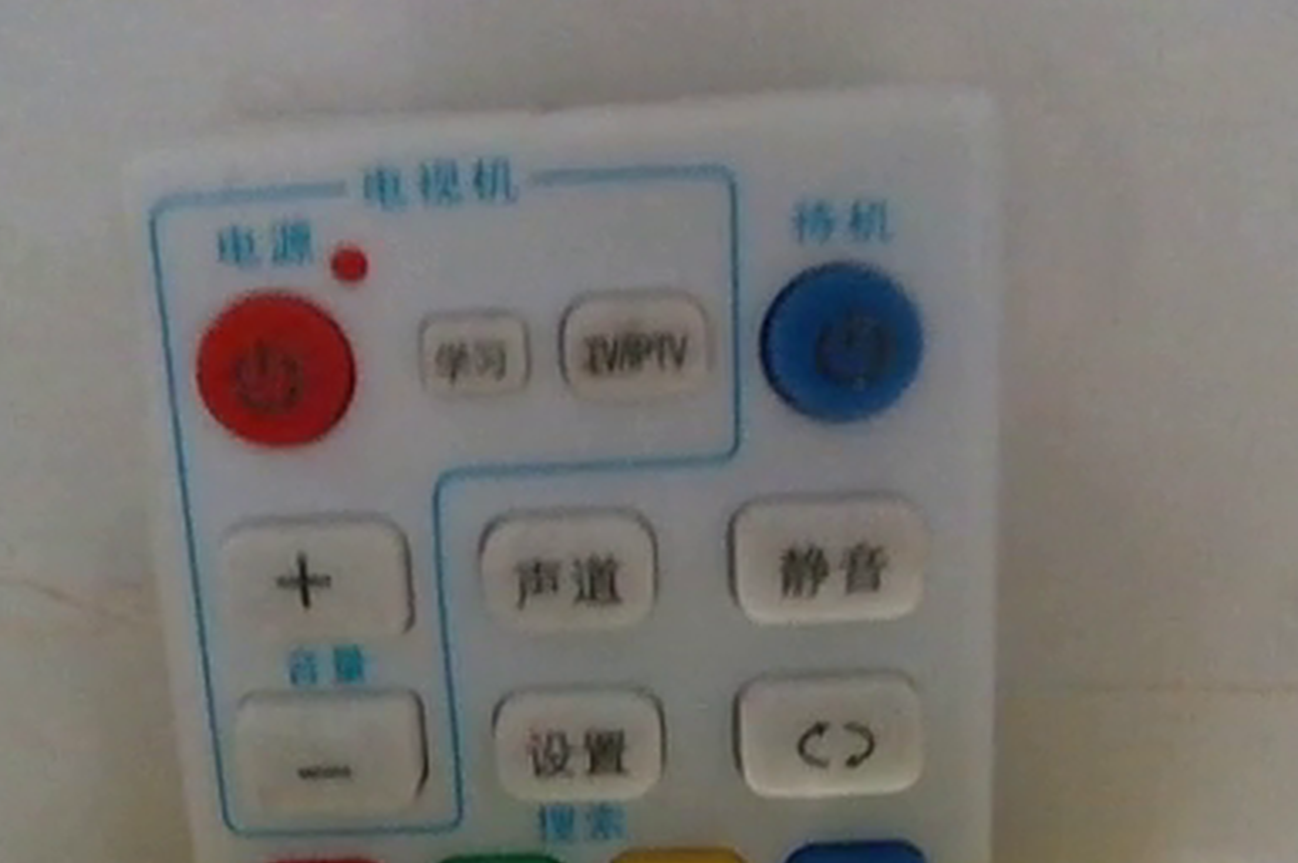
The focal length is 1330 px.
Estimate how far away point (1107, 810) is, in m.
0.096
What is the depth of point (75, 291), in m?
0.087
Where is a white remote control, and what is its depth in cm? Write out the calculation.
Pixel: (581, 423)
Endpoints: (173, 677), (989, 677)
Apparent size = 989 - 173 = 816 px
Physical size ≈ 4.6 cm
Distance from the camera = focal length × physical size / apparent size = 1330 × 4.6 / 816 = 7.5 cm
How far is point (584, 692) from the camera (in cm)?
7.4
